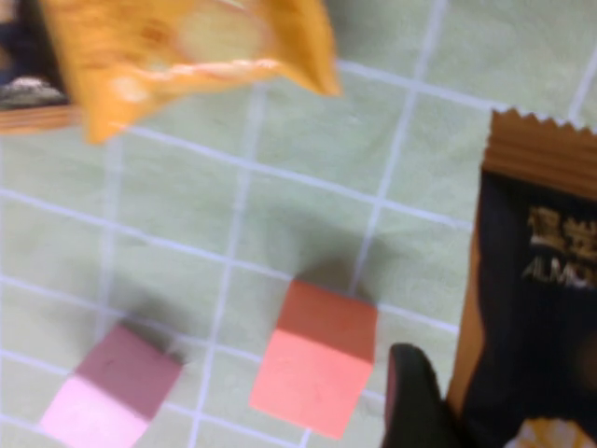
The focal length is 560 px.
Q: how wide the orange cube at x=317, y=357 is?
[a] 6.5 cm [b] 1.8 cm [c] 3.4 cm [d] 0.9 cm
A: c
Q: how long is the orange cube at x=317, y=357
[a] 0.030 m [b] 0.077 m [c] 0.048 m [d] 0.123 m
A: c
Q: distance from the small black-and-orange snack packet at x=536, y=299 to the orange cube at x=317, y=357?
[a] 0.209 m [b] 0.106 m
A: b
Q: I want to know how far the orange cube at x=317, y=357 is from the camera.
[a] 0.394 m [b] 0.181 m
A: b
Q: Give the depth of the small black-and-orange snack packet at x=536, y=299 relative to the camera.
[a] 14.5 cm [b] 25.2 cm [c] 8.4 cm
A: c
